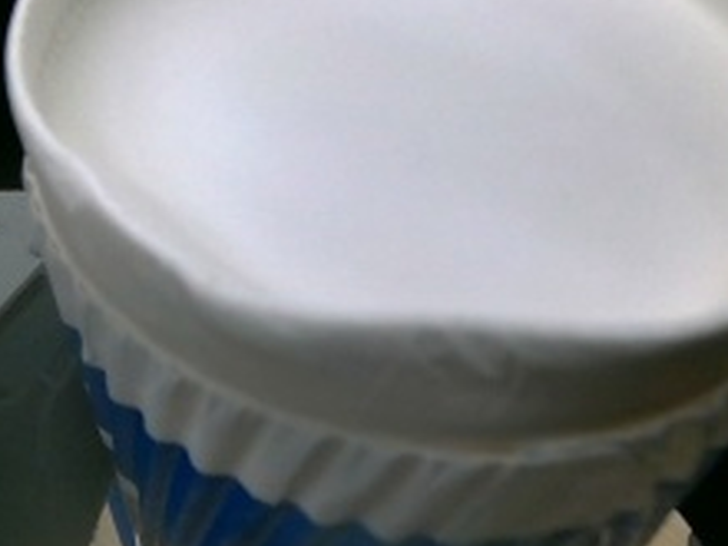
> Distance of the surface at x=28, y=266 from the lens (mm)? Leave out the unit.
165
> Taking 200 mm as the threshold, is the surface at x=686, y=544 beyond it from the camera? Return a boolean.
true
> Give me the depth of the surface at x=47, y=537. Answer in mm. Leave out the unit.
66
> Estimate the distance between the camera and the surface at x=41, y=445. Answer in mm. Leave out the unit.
65
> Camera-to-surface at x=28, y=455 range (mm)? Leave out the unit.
64
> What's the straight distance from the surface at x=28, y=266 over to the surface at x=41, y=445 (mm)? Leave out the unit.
113
